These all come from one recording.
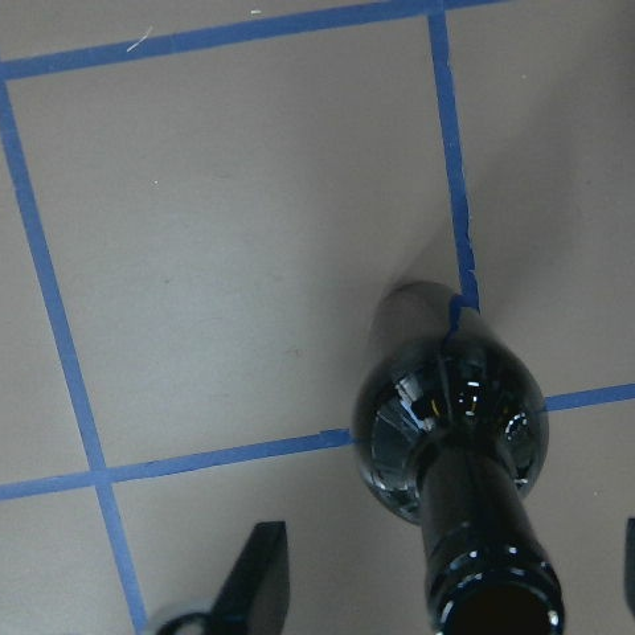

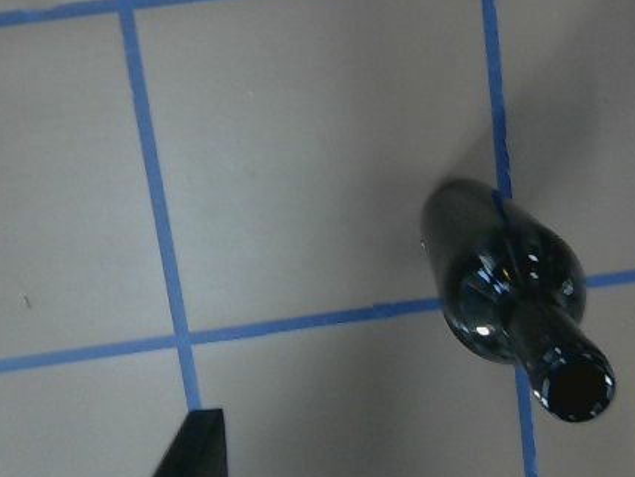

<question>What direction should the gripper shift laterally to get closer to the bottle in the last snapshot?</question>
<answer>right</answer>
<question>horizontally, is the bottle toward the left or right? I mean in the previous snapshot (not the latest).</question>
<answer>right</answer>
